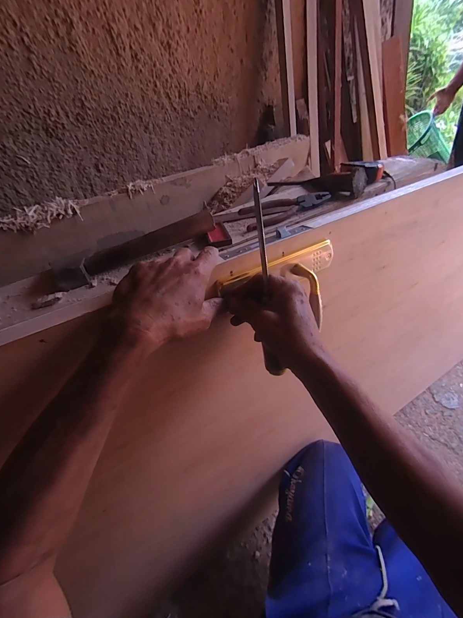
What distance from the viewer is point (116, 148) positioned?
91.3cm

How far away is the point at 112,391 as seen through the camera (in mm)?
228

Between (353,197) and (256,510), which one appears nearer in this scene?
(353,197)

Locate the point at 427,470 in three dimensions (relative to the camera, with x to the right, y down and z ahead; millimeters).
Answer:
(188, 155, 258)

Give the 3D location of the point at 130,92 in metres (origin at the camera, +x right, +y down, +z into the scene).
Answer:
(-0.321, -0.684, 0.860)

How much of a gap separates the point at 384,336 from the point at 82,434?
664mm

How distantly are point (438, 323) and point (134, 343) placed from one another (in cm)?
85.3

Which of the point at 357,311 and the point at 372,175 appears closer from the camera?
the point at 357,311

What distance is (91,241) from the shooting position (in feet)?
2.338

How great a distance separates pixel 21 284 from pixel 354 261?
0.554 metres

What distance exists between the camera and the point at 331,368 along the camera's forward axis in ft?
0.896

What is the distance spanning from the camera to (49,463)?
0.210 metres

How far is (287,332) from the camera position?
0.919ft

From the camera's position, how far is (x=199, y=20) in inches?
34.03

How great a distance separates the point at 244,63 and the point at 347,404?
1.240 metres

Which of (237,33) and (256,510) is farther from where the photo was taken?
(237,33)

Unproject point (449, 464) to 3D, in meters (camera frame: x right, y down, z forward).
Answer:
(0.646, 0.462, 0.800)

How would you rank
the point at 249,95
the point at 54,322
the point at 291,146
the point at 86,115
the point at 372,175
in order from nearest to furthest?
the point at 54,322 → the point at 372,175 → the point at 86,115 → the point at 291,146 → the point at 249,95

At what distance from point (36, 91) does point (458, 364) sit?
65.01 inches

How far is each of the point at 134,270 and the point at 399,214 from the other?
1.462 ft

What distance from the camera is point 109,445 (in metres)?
0.329

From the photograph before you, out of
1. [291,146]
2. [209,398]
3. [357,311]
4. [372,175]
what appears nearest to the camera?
[209,398]

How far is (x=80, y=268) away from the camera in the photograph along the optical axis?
0.409m
